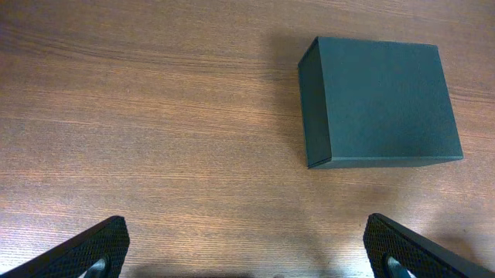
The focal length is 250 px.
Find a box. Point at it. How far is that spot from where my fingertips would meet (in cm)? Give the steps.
Where the fingertips would meet: pixel (246, 228), depth ≈ 9.5 cm
Box: pixel (379, 120), depth ≈ 34.2 cm
Forward = object depth − fingertip depth = 34.2 − 9.5 = 24.7 cm
Right of the fingertips ≈ 18.0 cm
Down from the fingertips ≈ -5.9 cm
Total distance = √(forward² + right² + down²) = √(24.7² + 18.0² + (-5.9)²) = 31.1 cm
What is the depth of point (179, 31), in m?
0.418
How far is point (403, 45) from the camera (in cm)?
38.1
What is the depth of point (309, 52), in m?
0.385
